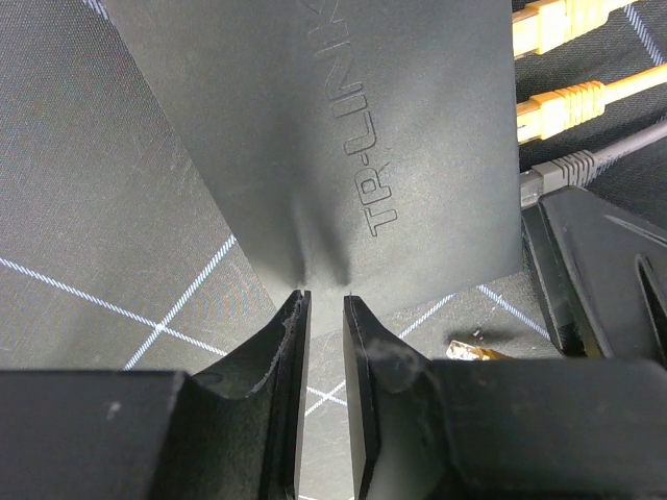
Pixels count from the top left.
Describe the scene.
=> A flat black TP-Link device lies on a dark cloth with pale crossing lines. Cables with yellow and grey connectors run along its right side, next to a black object. Dark gripper fingers reach in from the bottom of the view.
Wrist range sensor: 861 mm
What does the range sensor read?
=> The wrist range sensor reads 861 mm.
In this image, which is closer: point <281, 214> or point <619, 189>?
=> point <281, 214>
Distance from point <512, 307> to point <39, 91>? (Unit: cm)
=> 22.3
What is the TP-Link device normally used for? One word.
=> Networking
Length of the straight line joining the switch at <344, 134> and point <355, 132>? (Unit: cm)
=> 0.4
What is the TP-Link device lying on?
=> It is lying on a dark cloth with pale lines.
